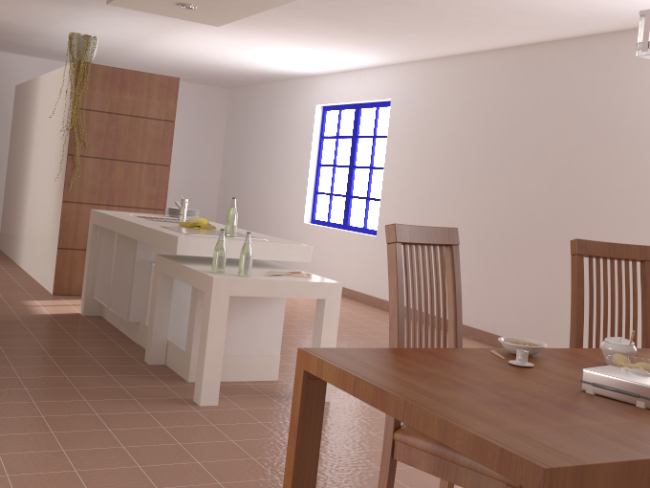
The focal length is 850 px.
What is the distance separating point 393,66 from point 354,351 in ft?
22.6

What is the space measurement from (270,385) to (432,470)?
2.62 metres

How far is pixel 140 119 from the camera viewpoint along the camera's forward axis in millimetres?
7513

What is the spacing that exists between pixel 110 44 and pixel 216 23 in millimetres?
3234

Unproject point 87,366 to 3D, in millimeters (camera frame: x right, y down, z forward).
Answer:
(-1337, 689, 4887)

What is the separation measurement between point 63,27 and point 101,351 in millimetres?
4576

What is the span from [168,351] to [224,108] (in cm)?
817

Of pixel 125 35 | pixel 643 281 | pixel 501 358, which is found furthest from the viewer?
pixel 125 35

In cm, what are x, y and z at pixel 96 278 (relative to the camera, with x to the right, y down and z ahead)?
(-170, 26, 642)

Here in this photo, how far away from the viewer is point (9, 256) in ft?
32.0

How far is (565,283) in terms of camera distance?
632cm

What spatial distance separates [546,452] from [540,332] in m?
5.27

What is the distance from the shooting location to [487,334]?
7073 millimetres

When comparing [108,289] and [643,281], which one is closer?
[643,281]

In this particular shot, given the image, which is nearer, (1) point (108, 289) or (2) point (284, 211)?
(1) point (108, 289)

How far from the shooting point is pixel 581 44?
629 centimetres

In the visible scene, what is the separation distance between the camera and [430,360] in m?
2.15

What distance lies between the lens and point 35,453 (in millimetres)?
3393

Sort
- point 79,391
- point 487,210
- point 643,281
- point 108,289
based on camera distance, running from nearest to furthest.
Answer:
point 643,281 → point 79,391 → point 108,289 → point 487,210

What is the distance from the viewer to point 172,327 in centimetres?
507

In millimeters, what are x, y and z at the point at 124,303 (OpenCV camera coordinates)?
(-1316, 390, 5668)

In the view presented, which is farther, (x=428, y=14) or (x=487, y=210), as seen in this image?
(x=487, y=210)

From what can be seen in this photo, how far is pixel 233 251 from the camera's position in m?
4.80
